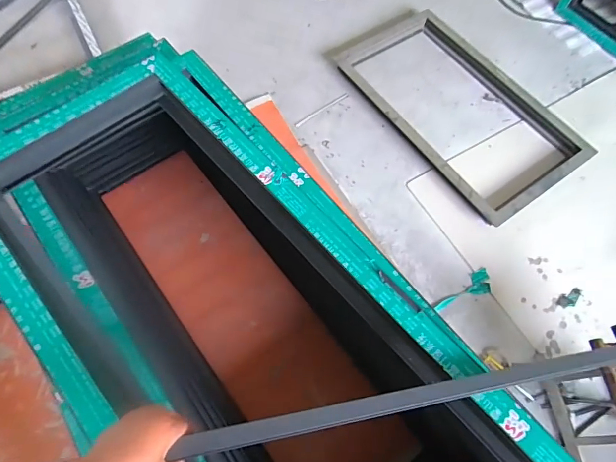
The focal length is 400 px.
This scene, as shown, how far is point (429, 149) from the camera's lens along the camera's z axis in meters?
1.505

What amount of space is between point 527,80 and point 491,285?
1.071m

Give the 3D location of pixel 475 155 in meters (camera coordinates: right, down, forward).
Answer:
(0.680, -0.304, 1.599)

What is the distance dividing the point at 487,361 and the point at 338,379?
487mm

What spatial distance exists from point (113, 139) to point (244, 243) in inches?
21.62

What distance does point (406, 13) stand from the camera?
1.894 m

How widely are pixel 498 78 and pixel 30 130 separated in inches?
65.59

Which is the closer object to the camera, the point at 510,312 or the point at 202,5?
the point at 510,312

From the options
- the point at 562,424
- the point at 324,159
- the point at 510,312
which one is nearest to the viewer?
the point at 562,424

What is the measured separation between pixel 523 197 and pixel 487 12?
1013mm

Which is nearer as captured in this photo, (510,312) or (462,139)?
(510,312)

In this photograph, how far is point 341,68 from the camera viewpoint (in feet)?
5.621

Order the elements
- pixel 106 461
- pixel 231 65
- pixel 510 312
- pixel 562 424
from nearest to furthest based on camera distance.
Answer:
pixel 106 461, pixel 562 424, pixel 510 312, pixel 231 65

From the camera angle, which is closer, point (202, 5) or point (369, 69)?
point (369, 69)

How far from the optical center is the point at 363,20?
191.2cm

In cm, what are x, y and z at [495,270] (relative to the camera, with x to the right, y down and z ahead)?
(66.4, 14.0, 140.0)

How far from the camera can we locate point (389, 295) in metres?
0.641

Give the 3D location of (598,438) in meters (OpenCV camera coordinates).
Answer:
(0.788, 0.564, 1.070)

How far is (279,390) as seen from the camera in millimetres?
1324

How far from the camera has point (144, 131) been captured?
1.425 m

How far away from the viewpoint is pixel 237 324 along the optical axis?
143.0cm

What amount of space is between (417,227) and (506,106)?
69.3cm

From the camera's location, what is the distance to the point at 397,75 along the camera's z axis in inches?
66.84
